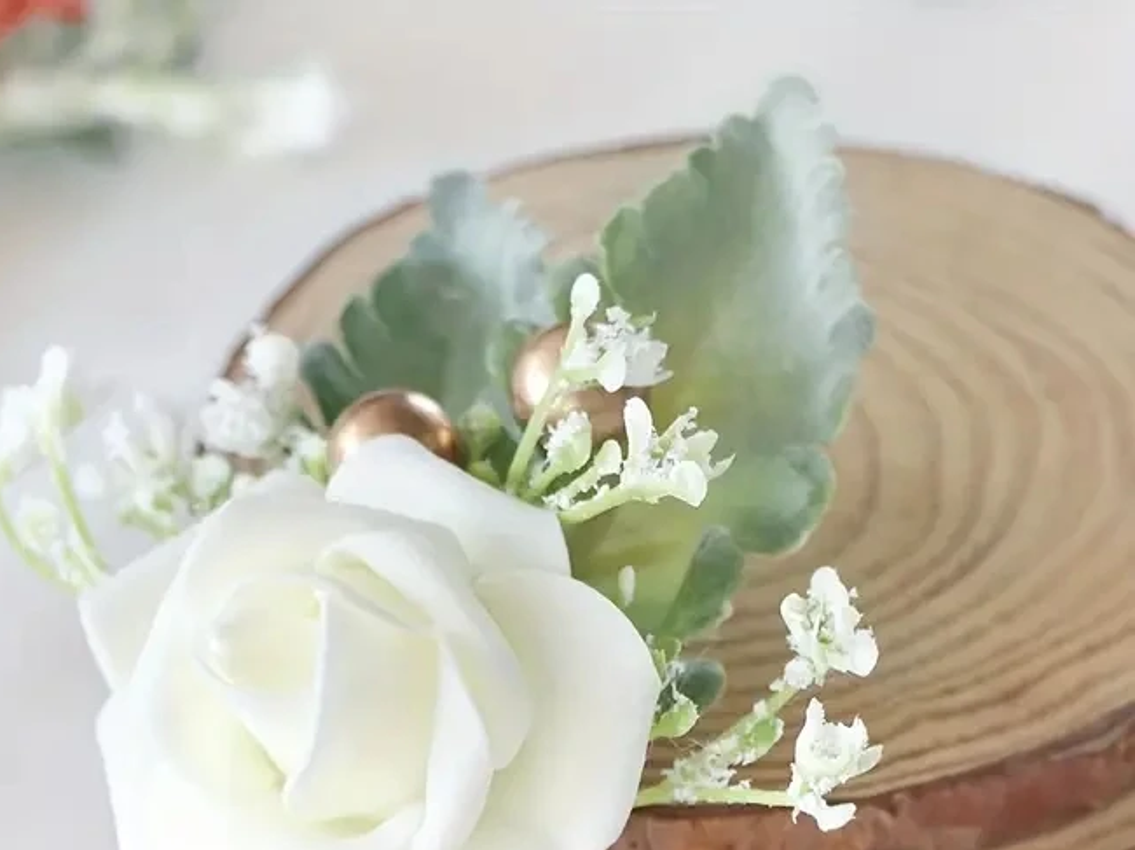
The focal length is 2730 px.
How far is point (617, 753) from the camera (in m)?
0.22
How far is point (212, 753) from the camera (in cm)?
22.2
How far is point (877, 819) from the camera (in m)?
0.25
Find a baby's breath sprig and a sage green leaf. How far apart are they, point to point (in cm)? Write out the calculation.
Baby's breath sprig: pixel (133, 454), depth ≈ 25.9 cm
Sage green leaf: pixel (739, 346), depth ≈ 24.8 cm
Difference across the image ≈ 5.7 cm
Depth difference = 25.9 - 24.8 = 1.1 cm
Total distance = √(difference across the image² + depth difference²) = √(5.7² + 1.1²) = 5.8 cm
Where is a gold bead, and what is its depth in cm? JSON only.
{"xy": [395, 425], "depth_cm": 25.0}
